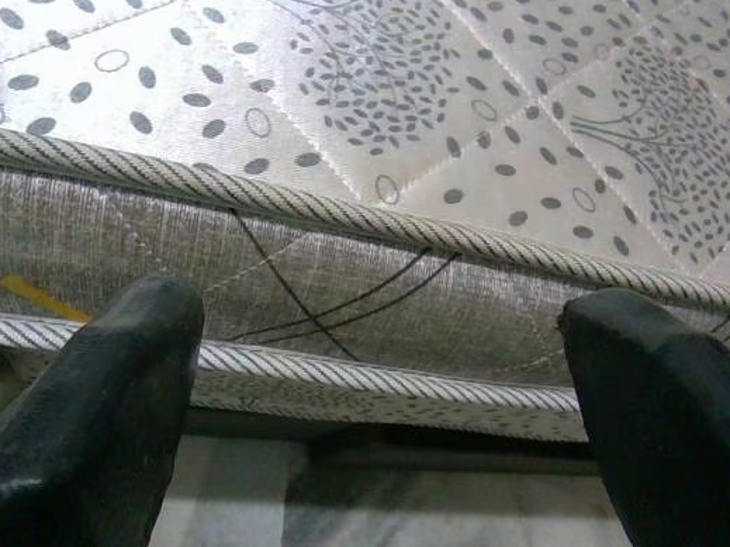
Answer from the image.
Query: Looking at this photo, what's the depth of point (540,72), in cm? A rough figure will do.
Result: 25 cm
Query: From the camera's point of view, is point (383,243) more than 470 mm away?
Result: no
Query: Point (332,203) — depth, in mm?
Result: 188 mm
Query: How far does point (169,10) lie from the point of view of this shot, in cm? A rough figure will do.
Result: 20 cm
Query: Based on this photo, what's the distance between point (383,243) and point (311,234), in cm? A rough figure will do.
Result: 3 cm
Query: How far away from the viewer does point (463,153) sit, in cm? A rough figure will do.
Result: 22 cm
